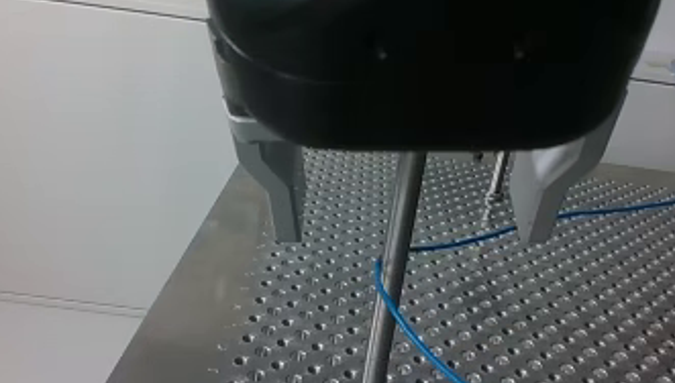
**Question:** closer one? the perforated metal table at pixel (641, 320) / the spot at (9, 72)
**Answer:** the perforated metal table at pixel (641, 320)

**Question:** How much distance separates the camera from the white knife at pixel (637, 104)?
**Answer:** can't see any white knife

